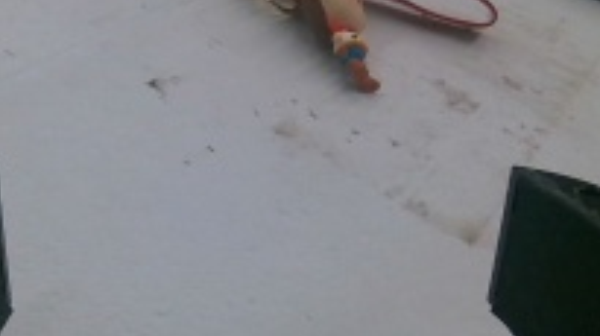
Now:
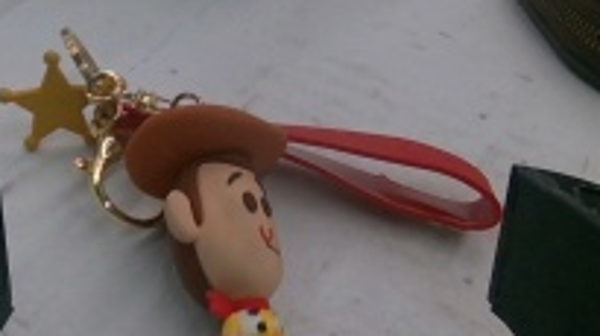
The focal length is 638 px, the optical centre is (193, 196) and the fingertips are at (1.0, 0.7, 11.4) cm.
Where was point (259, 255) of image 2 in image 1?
[354, 7]
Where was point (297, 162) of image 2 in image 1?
out of view
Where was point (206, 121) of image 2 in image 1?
out of view
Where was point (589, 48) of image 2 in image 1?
out of view
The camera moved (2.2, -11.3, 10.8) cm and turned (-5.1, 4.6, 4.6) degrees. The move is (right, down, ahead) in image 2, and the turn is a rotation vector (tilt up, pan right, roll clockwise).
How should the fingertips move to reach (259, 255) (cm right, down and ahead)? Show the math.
Match in image 1: (354, 7)
Lens distortion: small
Without the rotation = (354, 7) rotated by (5.1, -4.6, -4.6) degrees = (287, -64)
Disparity in y = -64 − 255 = -319 px
Pixels from centre = -64 − 196 = -260 px
Depth = (focal length × move down − pixels from centre × move ahead) ÷ disparity = (638 × (-11.3) − (-260) × 10.8) ÷ (-319) = (-7209.4 − (-2808)) ÷ (-319) = -4401.4 ÷ (-319) = 13.8 cm
Right of the camera = (x − centre x) × depth ÷ focal length = (259 − 193) × 13.8 ÷ 638 = 1.4 cm
Down from the camera = (y − centre y) × depth ÷ focal length = (255 − 196) × 13.8 ÷ 638 = 1.3 cm
From the fingertips = (right, down, depth) − fingertips = (1.4, 1.3, 13.8) − (1.0, 0.7, 11.4) = (0.4, 0.6, 2.4) cm
Would closing now pinch that exact spot? no
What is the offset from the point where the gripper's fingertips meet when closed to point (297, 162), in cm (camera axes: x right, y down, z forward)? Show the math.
Match in image 1: out of view, so can't triangulate
Estimated depth ≈ 17.8 cm
Right of the camera = (x − centre x) × depth ÷ focal length = (297 − 193) × 17.8 ÷ 638 = 2.9 cm
Down from the camera = (y − centre y) × depth ÷ focal length = (162 − 196) × 17.8 ÷ 638 = -0.9 cm
From the fingertips = (right, down, depth) − fingertips = (2.9, -0.9, 17.8) − (1.0, 0.7, 11.4) = (1.9, -1.6, 6.4) cm
Would closing now pinch that exact spot? no
